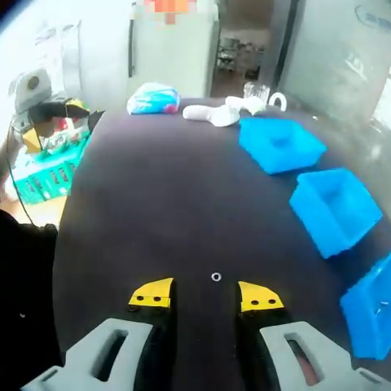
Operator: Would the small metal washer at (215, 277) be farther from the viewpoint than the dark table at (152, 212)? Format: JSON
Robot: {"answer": false}
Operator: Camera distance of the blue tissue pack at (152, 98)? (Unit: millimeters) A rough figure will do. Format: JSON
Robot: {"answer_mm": 395}
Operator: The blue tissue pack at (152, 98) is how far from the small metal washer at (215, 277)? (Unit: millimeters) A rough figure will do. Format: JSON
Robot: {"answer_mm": 434}
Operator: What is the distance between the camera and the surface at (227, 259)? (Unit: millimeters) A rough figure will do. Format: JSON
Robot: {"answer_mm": 178}
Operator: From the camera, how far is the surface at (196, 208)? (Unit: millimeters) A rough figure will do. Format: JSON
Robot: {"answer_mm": 223}
